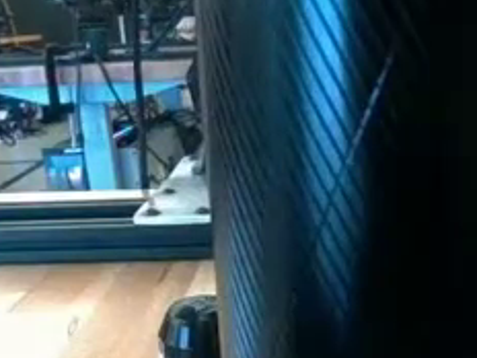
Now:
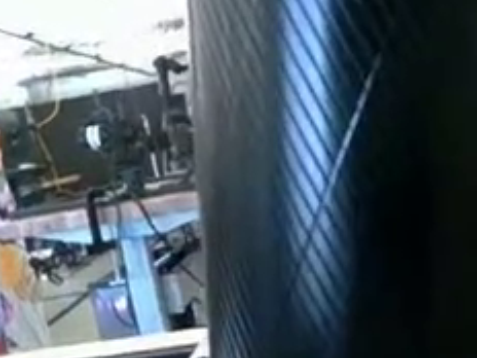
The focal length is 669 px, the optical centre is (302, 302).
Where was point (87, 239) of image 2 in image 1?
[43, 99]
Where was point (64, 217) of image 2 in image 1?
[20, 72]
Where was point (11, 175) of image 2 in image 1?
out of view
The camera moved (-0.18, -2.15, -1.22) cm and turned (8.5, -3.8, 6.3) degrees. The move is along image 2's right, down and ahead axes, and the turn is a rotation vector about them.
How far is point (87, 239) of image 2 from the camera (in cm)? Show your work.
Same point in image 1: (43, 99)
Lens distortion: small
Without the rotation = (43, 99) rotated by (-8.5, 3.8, -6.3) degrees = (85, 232)
Disparity in y = 232 - 239 = -7 px, too small to triangulate
Estimated depth: about 201.2 cm
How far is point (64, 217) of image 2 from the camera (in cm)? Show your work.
Same point in image 1: (20, 72)
Lens distortion: small
Without the rotation = (20, 72) rotated by (-8.5, 3.8, -6.3) degrees = (63, 210)
Disparity in y = 210 - 217 = -7 px, too small to triangulate
Estimated depth: about 200.2 cm
